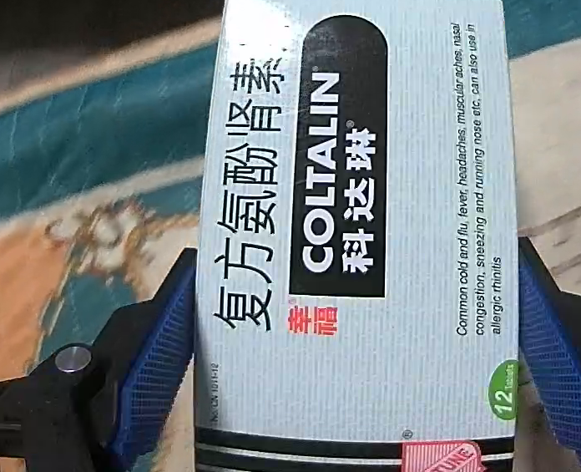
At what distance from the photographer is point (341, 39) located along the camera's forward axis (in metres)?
0.111

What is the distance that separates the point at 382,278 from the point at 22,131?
16.5cm

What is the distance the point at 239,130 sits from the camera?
112 millimetres

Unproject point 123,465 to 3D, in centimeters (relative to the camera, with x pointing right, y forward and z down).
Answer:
(-2.8, 7.5, 3.8)

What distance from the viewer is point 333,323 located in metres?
0.106

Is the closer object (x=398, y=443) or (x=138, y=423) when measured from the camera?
(x=138, y=423)

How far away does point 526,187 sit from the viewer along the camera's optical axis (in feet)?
0.548

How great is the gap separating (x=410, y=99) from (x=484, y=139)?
1.9 centimetres

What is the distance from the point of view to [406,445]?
10.2cm

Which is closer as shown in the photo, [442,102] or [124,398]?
[124,398]

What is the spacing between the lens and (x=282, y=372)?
10.6 cm

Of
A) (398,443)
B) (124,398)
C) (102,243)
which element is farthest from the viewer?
(102,243)

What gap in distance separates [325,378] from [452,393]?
0.026 m

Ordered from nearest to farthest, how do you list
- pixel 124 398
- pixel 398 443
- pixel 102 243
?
pixel 124 398 < pixel 398 443 < pixel 102 243

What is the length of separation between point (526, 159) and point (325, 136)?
0.097 metres

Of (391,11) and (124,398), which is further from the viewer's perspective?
(391,11)

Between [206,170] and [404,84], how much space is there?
4.8 cm

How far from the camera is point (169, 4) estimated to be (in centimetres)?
49.0

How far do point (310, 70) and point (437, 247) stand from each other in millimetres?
48

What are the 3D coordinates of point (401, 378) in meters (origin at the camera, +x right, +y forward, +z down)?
(0.022, 0.103, 0.030)

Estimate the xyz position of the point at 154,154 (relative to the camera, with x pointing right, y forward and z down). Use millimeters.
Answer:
(-51, 185, -28)

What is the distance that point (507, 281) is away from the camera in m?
0.103

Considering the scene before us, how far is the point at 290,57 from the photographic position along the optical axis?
11.2cm
